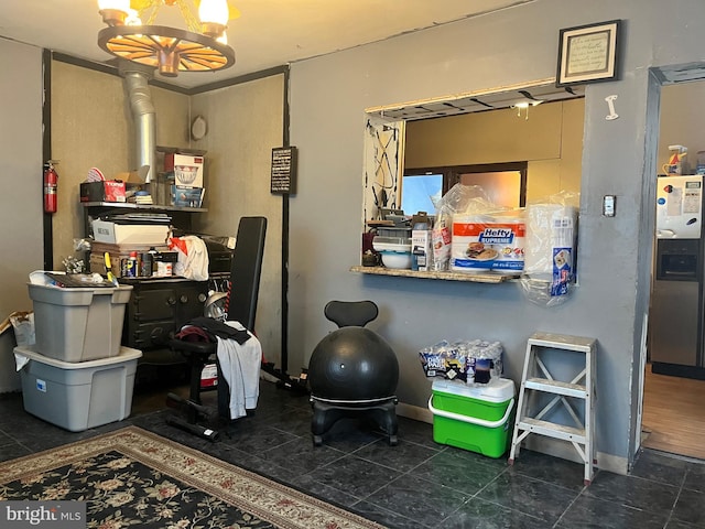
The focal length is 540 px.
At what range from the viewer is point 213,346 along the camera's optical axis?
3311mm

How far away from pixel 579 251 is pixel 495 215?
1.75ft

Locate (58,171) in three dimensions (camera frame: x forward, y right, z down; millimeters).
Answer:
(4238, -2303, -730)

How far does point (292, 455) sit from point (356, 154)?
2099 mm

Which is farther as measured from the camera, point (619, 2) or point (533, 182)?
point (533, 182)

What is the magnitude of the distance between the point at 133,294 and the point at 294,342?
128 centimetres

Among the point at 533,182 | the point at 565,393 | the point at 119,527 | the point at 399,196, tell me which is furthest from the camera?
the point at 533,182

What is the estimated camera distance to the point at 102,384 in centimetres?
338

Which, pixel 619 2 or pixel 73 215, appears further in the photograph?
pixel 73 215

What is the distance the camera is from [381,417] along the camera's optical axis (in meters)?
3.20

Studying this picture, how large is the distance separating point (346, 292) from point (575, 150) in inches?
141

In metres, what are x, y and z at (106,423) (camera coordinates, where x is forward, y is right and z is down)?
(3.41, -1.55, 1.00)

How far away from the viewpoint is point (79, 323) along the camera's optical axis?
3.24 m

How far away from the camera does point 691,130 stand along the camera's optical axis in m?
5.45

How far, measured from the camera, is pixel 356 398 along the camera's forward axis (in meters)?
3.09

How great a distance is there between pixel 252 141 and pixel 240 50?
2.67 feet

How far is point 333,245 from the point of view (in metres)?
4.09

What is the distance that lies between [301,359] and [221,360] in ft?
3.80

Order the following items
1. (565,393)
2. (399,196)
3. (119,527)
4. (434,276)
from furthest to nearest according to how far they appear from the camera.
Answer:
(399,196)
(434,276)
(565,393)
(119,527)

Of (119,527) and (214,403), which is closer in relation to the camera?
(119,527)

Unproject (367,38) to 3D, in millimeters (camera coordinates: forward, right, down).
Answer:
(3738, 103, -1566)

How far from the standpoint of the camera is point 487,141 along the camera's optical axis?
6688mm

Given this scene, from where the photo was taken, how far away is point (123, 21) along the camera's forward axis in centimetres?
218
